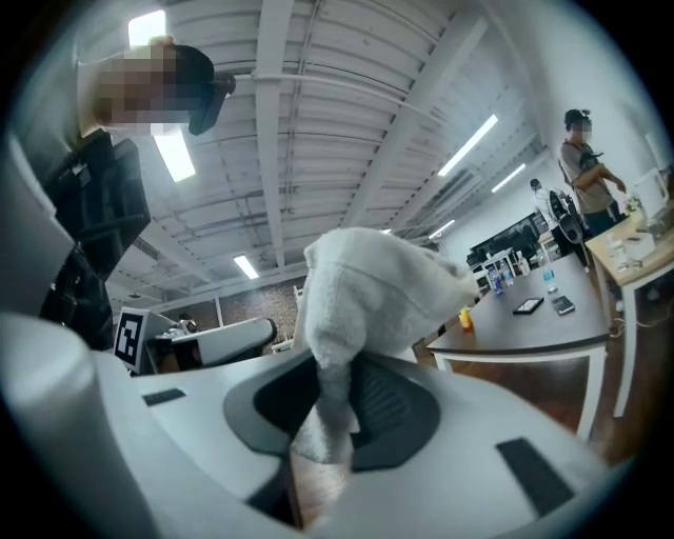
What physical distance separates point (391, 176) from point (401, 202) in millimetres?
1273

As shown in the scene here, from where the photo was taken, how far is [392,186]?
313.1 centimetres

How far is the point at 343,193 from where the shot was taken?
2848 mm

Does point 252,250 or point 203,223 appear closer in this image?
point 203,223

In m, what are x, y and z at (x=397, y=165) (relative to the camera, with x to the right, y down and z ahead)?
(1.125, -1.888, 2.555)

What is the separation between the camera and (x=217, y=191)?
5.811 feet

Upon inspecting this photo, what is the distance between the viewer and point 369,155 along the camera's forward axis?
215.5 cm

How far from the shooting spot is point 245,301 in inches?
161.73

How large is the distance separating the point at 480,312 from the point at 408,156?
2785 millimetres

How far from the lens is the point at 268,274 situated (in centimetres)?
421.2

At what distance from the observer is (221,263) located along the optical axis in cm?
344.7

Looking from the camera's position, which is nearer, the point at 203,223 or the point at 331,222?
the point at 203,223

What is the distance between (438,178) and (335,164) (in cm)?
251.8

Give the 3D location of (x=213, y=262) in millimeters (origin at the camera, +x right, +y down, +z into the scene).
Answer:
(-3017, -110, 3299)

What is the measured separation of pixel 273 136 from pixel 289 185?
105.5 cm

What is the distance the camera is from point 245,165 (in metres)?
1.648

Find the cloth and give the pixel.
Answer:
[370, 281]

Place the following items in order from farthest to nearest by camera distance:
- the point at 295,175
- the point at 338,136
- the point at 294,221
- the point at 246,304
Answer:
the point at 246,304 → the point at 294,221 → the point at 295,175 → the point at 338,136
